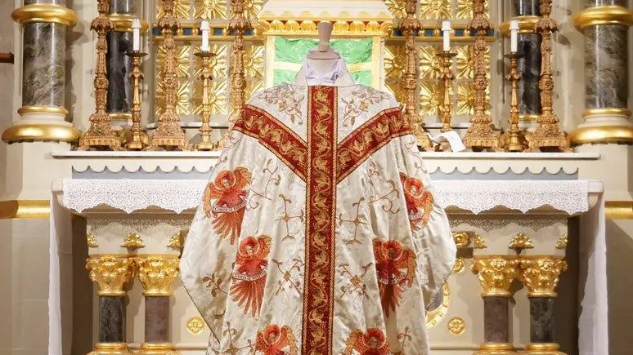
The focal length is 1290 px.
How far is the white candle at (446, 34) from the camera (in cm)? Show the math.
Endpoints: (446, 20), (446, 53)
Real size: about 18.7 cm
Size in pixels = 53 - 20 = 33 px
Depth = focal length * real size / size in pixels = 1290 * 18.7 / 33 = 731.0 cm
